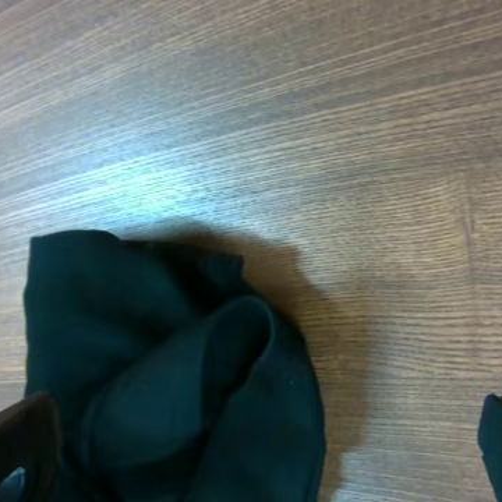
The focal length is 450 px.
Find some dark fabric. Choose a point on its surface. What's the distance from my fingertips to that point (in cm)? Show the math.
Where the fingertips would meet: pixel (279, 415), depth ≈ 9.5 cm
Dark fabric: pixel (168, 360), depth ≈ 23.1 cm
Forward = object depth − fingertip depth = 23.1 − 9.5 = 13.6 cm
Right of the fingertips ≈ -5.7 cm
Down from the fingertips ≈ 2.2 cm
Total distance = √(forward² + right² + down²) = √(13.6² + (-5.7)² + 2.2²) = 14.9 cm
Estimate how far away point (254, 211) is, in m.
0.270
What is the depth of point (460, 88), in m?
0.217
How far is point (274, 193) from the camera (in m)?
0.263
